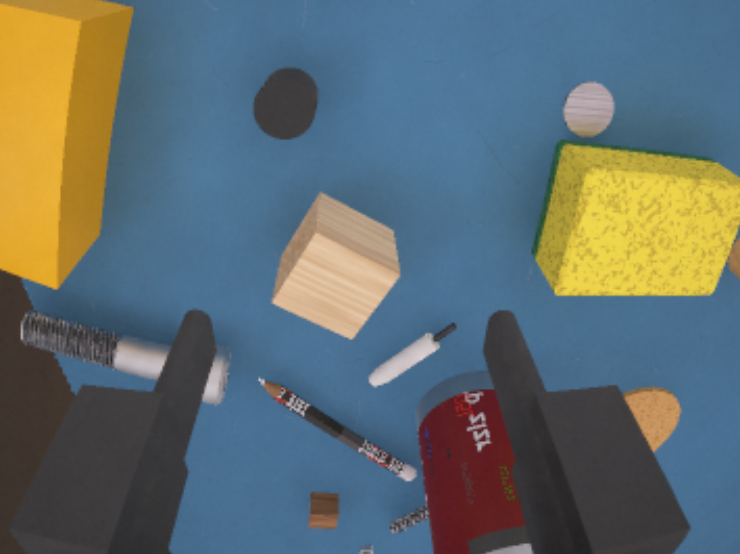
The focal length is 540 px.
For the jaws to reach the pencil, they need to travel 0.7 centimetres left, 16.0 centimetres down and 11.2 centimetres forward.
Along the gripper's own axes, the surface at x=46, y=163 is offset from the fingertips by 11.2 centimetres left, 2.0 centimetres up and 6.8 centimetres forward.
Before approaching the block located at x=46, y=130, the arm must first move 10.9 centimetres left and 3.2 centimetres up.
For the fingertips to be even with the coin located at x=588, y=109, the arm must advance 11.6 centimetres.
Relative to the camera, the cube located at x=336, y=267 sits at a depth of 20.9 centimetres.
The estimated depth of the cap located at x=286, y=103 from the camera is 19.6 centimetres.
